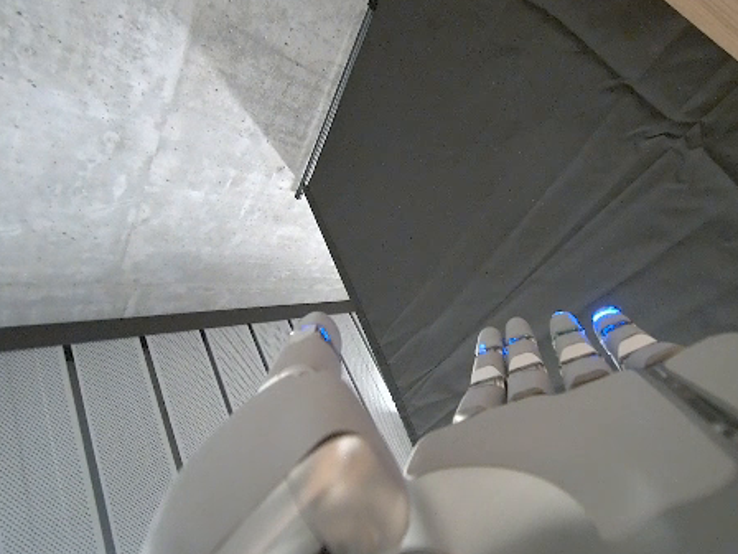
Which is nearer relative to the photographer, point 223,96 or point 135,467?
point 223,96

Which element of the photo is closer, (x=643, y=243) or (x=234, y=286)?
(x=643, y=243)

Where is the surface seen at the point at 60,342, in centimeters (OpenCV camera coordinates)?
(-98.0, 20.2, 135.6)

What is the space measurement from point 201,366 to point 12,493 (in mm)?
562

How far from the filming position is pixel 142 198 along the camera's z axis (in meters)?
1.172

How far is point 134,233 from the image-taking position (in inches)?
49.10

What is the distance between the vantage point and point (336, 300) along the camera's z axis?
2.133 meters

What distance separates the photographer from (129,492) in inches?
46.03

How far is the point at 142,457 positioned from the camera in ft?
4.066

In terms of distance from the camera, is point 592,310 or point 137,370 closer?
point 592,310

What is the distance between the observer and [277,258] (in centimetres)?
163.8

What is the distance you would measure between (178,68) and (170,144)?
19.3 centimetres

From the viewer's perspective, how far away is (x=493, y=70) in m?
0.709

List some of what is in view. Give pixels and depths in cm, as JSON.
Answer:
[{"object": "dark curtain", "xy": [560, 185], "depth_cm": 60.3}]

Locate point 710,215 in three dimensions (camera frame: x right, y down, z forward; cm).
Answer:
(47.0, -8.0, 44.0)

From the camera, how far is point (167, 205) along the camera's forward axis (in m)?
1.218

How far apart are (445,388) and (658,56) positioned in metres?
0.661

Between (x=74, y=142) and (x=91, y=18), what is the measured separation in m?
0.272
